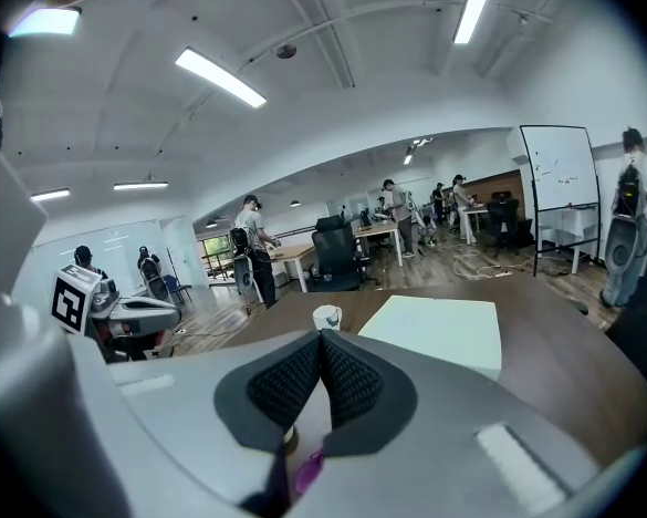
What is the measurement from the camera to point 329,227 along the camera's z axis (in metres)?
2.04

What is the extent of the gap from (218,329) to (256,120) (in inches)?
156.97

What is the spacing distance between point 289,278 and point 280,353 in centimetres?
359.6

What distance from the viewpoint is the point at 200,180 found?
3.63 metres

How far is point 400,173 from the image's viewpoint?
4447 mm

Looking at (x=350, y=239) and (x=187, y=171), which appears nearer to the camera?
(x=350, y=239)

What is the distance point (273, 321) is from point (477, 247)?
378.4 centimetres

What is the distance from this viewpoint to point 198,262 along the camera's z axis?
4361 mm

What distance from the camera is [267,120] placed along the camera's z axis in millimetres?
2637

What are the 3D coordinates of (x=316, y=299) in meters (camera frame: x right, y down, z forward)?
(-0.033, 0.201, 0.821)

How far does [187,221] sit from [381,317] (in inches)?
231.28

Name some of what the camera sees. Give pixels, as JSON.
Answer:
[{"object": "cloth", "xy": [308, 469]}]

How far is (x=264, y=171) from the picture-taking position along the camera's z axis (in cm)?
307.3

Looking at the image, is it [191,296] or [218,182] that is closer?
[218,182]

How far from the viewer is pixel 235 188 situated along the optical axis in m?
3.43

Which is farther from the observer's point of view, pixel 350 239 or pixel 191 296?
pixel 191 296

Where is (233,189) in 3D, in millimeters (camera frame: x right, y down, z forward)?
(-2119, -1608, 3456)

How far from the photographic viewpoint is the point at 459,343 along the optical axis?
27.3cm
